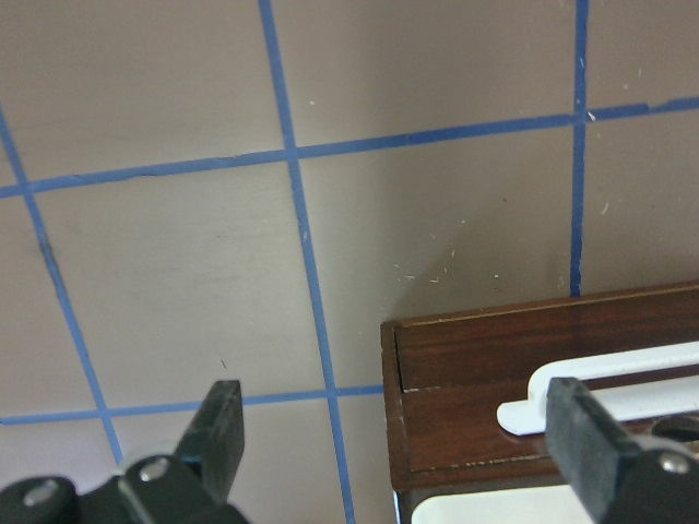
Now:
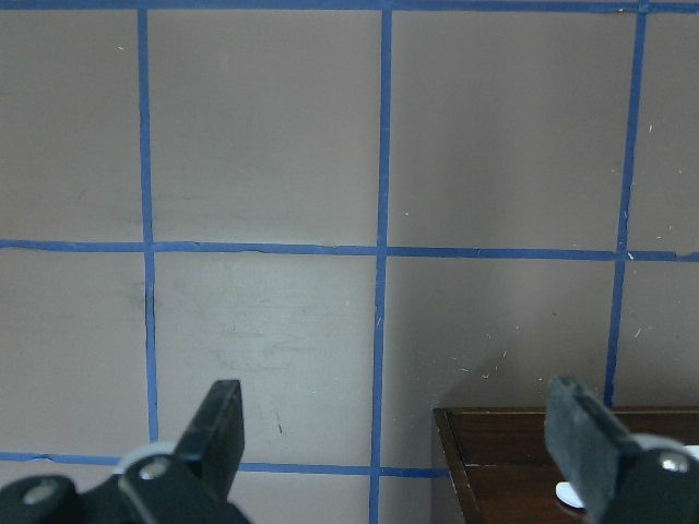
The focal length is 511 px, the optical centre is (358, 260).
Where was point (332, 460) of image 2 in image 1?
[283, 386]
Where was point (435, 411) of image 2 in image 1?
[382, 326]
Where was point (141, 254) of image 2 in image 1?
[20, 198]
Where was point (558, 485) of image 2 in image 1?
[501, 406]
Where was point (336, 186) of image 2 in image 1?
[222, 82]
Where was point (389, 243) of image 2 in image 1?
[298, 144]
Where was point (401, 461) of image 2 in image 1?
[357, 379]
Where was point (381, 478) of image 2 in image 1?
[339, 399]
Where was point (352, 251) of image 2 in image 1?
[257, 160]
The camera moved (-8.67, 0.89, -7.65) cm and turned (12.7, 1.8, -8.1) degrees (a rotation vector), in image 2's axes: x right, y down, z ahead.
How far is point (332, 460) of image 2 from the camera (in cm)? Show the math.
Match in image 1: (283, 386)
Lens distortion: small
With the camera's turn undone = (283, 386) rotated by (-12.7, -1.8, 8.1) degrees = (233, 501)
Disparity in x = 233 - 332 = -99 px
Pixels from centre = 233 - 358 = -125 px
Depth = (focal length * move right - pixels from centre * move ahead) / disparity = (511 * (-8.67) - (-125) * (-7.65)) / (-99) = (-4430.37 - 956.25) / (-99) = -5386.62 / (-99) = 54.4 cm
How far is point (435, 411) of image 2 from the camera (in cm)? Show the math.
Match in image 1: (382, 326)
Lens distortion: small
With the camera's turn undone = (382, 326) rotated by (-12.7, -1.8, 8.1) degrees = (348, 448)
Disparity in x = 348 - 435 = -87 px
Pixels from centre = 348 - 358 = -10 px
Depth = (focal length * move right - pixels from centre * move ahead) / disparity = (511 * (-8.67) - (-10) * (-7.65)) / (-87) = (-4430.37 - 76.5) / (-87) = -4506.87 / (-87) = 51.8 cm
